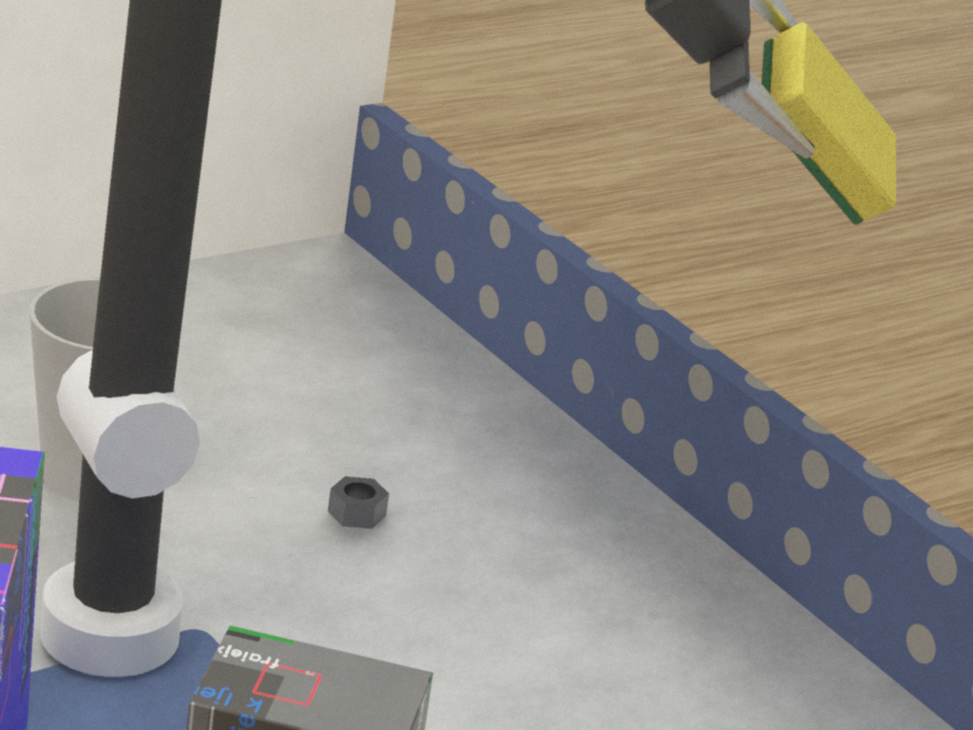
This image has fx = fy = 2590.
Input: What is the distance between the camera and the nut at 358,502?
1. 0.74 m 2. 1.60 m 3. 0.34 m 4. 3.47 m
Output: 2
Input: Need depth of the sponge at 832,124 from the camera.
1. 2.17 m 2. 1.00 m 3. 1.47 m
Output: 3
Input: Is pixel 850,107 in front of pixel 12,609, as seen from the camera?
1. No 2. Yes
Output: 1
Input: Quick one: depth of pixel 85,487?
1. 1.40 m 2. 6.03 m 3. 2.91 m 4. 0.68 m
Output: 1
